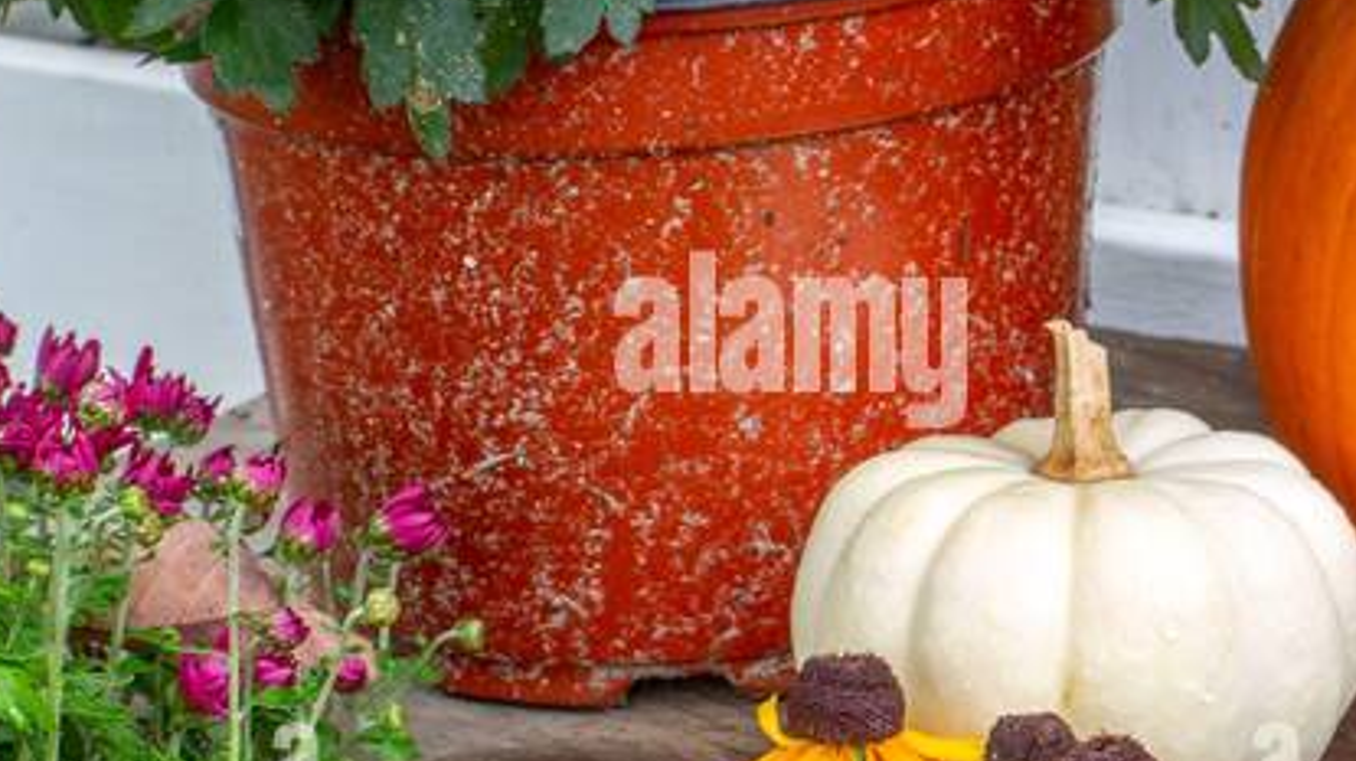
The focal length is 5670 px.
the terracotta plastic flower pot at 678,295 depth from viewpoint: 1.41 meters
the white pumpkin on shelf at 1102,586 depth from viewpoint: 1.32 meters
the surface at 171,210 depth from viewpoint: 1.78 meters
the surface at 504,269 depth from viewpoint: 1.40 meters
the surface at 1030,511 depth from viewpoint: 1.33 meters
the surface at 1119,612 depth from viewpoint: 1.32 meters
